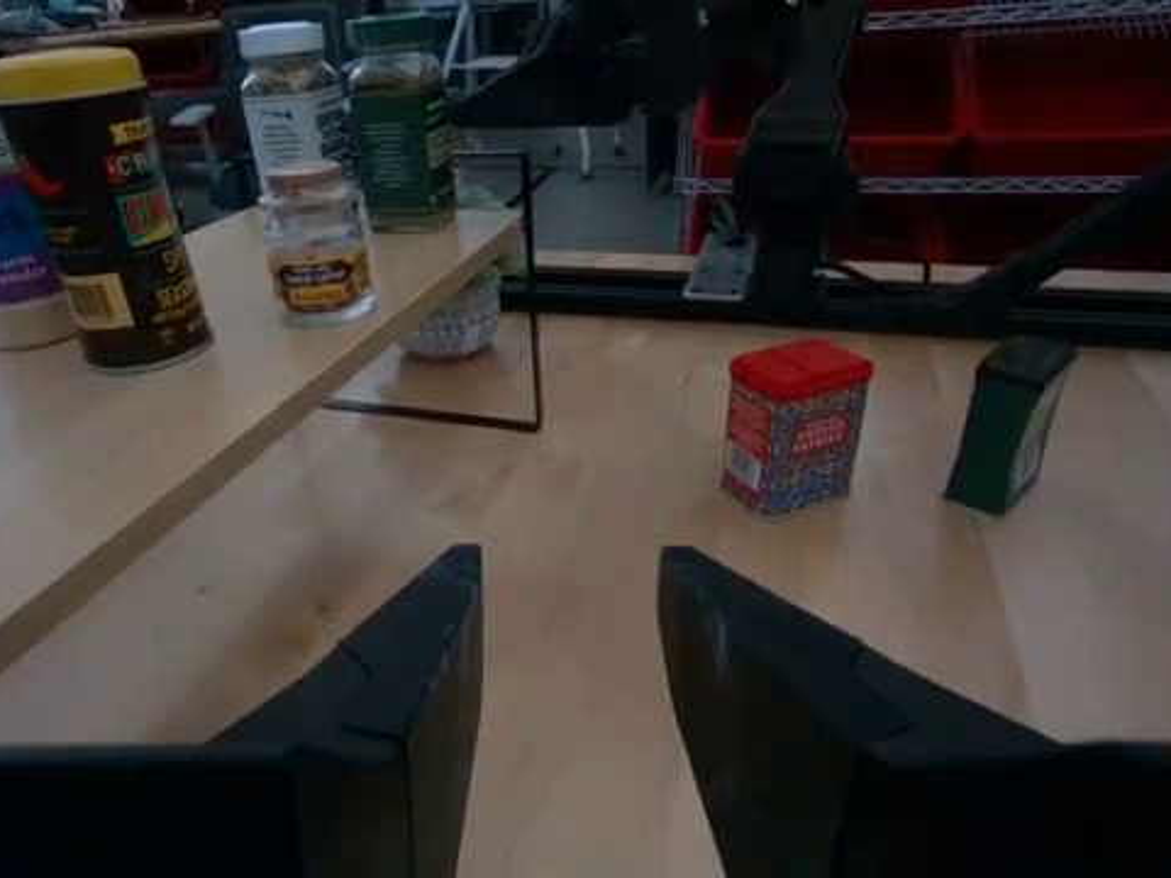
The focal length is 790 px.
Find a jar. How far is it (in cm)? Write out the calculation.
Location: (315, 240)
Endpoints: (304, 161), (328, 323)
Apparent span = sqrt((328 - 304)^2 + (323 - 161)^2) = 164 px
True span ≈ 6.3 cm
Distance from the camera = focal length * true span / apparent span = 790 * 6.3 / 164 = 30.3 cm
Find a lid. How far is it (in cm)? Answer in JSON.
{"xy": [54, 74], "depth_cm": 24.9}
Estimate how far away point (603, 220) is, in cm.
345.3
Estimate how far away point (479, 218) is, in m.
0.456
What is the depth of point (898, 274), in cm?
72.3
